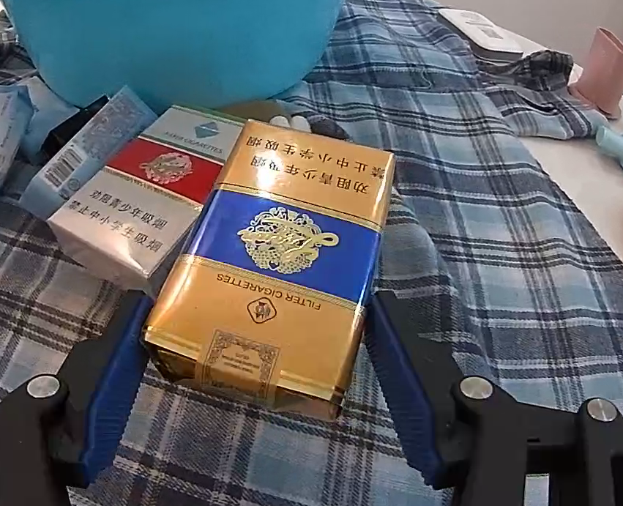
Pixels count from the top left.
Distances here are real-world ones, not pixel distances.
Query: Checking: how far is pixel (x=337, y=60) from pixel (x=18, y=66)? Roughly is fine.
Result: ~10 inches
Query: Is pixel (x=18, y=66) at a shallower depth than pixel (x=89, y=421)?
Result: No
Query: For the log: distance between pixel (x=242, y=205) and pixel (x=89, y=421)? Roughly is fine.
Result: ~3 inches
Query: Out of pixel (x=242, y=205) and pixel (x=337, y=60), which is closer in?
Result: Pixel (x=242, y=205)
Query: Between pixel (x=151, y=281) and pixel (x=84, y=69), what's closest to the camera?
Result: Pixel (x=151, y=281)
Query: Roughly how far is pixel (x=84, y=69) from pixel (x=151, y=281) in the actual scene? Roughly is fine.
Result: ~6 inches
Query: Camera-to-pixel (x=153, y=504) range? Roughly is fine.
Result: ~5 inches
